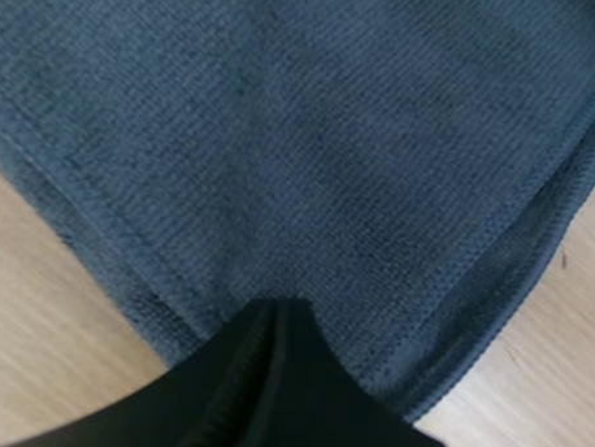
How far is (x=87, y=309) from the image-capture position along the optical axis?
5.61 inches

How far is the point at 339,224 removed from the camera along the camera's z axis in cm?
12.7

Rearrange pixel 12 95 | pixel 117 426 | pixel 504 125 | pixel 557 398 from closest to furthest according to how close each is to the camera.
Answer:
pixel 117 426 < pixel 12 95 < pixel 504 125 < pixel 557 398

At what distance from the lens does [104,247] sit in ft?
0.412

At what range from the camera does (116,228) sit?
0.118m

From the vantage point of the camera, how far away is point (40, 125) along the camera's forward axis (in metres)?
0.116

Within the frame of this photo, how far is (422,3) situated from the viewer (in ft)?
0.454

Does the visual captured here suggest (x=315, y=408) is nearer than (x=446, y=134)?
Yes

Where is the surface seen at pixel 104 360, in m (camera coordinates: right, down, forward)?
(-0.051, 0.037, 0.142)

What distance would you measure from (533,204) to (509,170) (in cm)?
1.4

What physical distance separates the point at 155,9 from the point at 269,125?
4.0cm

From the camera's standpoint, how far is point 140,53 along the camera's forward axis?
0.123 m

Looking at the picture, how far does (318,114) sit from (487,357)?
9.2cm

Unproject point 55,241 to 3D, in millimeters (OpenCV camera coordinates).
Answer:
(-66, 5, 143)

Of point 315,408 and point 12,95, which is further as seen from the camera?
point 12,95

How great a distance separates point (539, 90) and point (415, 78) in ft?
0.127

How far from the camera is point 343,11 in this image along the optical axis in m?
0.134
